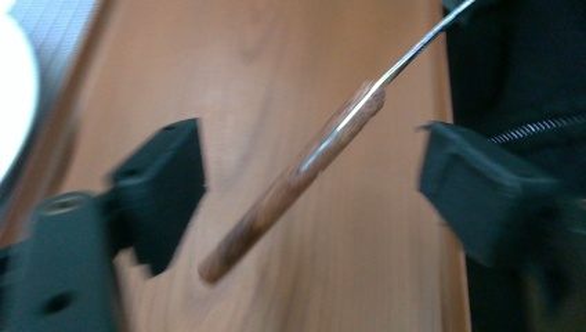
I want to know how far the surface at column 433, row 69 is from the surface at column 444, row 129. Answer: about 154 mm
How much extra distance from the camera does the surface at column 433, row 69 have compared with the surface at column 90, row 300? Answer: about 171 mm
Estimate how far from the lens the surface at column 60, row 109 is. Answer: about 202 mm
Report the depth value at the surface at column 404, row 126. Answer: about 205 mm
I'd like the distance from the camera to the surface at column 398, row 292. Answer: about 169 mm
Is the surface at column 444, row 129 more than 200 mm from where the picture was taken? Return a boolean. Answer: false
The surface at column 185, row 68 closer than 170 mm to the lens? Return a boolean. Answer: false
